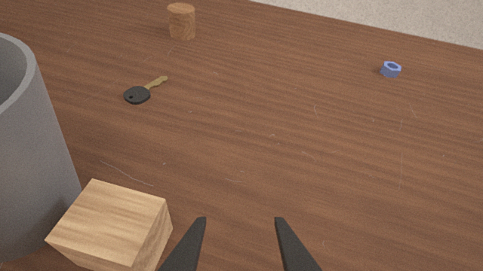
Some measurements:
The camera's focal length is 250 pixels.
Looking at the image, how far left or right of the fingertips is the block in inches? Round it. left by 2
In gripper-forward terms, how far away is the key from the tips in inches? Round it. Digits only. 6
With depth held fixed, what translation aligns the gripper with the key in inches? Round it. left by 4, then up by 2
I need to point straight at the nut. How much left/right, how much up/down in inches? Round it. right by 7, then up by 2
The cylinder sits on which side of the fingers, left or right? left
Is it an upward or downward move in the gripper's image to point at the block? down
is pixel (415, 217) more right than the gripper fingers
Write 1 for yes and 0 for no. 1
